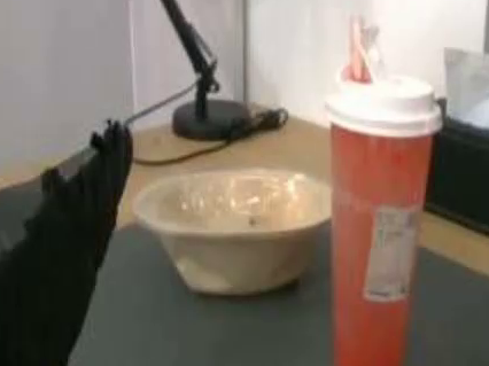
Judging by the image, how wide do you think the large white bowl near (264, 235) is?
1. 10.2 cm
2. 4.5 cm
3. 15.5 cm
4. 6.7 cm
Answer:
3
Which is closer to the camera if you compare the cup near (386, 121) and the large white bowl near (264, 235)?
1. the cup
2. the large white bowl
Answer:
1
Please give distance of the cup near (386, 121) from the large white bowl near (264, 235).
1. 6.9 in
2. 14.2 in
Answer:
1
